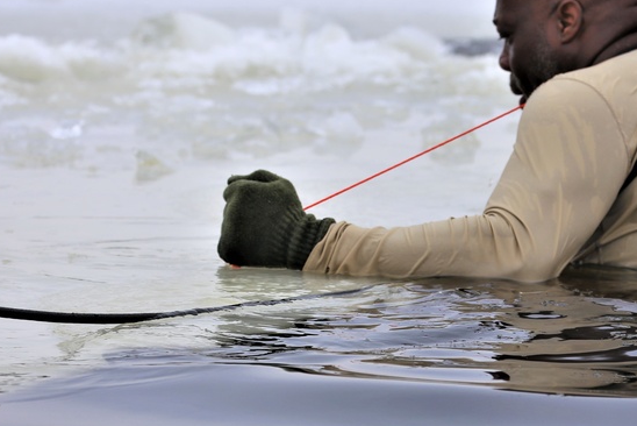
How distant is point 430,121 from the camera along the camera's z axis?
16.1 meters

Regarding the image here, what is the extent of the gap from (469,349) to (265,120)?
9.56 m

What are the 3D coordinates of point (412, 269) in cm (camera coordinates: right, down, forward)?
(24, 14, 668)

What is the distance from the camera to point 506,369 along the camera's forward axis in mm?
4906

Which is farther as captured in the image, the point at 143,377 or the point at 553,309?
the point at 553,309

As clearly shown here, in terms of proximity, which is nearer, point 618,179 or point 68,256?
point 618,179

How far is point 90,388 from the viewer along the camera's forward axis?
4682 millimetres

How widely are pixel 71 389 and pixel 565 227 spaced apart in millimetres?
1915

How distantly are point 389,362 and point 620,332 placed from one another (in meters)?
0.73

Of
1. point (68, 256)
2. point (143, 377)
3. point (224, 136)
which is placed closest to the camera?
point (143, 377)

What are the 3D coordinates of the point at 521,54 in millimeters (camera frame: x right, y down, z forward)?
(539, -422, 6925)

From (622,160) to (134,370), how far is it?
6.00 ft

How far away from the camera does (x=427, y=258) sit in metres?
6.59

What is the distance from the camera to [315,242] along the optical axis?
22.7 ft

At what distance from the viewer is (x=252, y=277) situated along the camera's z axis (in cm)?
707

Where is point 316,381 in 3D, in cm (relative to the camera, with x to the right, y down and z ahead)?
(0, 30, 466)

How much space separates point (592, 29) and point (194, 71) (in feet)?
51.3

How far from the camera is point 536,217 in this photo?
6.26m

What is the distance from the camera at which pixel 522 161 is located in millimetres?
6279

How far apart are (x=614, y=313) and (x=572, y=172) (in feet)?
1.35

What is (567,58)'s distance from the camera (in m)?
6.83

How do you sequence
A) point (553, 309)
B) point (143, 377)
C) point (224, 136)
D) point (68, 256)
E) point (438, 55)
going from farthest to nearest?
point (438, 55) > point (224, 136) > point (68, 256) > point (553, 309) > point (143, 377)
